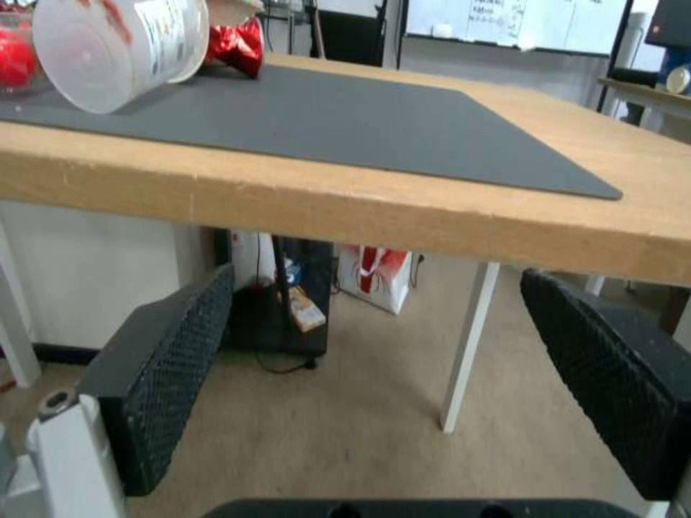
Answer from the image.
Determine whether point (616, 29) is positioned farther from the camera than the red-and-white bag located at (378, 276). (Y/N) Y
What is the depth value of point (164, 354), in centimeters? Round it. That's 7cm.
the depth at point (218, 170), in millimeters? Depth: 180mm.
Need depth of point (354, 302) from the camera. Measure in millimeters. Its depth is about 1452mm.
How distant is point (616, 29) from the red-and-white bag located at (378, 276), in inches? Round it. ~91in
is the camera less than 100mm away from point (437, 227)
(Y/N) N
